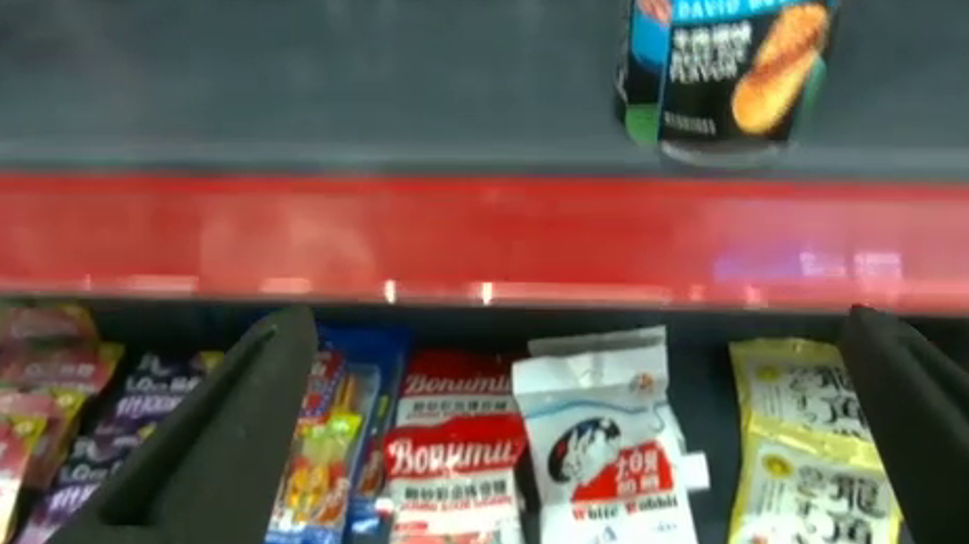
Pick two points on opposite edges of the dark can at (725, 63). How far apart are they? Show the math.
True size: about 7.5 cm
Opposite edges: (622, 63), (823, 63)
Apparent size = 823 - 622 = 201 px
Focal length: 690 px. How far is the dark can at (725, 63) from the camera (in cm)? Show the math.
Distance from the camera = focal length * true size / apparent size = 690 * 7.5 / 201 = 25.7 cm
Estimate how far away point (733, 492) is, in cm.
60.4
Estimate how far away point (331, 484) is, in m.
0.59
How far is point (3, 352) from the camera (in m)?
0.72
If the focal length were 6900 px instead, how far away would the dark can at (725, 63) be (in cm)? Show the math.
Distance from the camera = focal length * true size / apparent size = 6900 * 7.5 / 201 = 257.5 cm
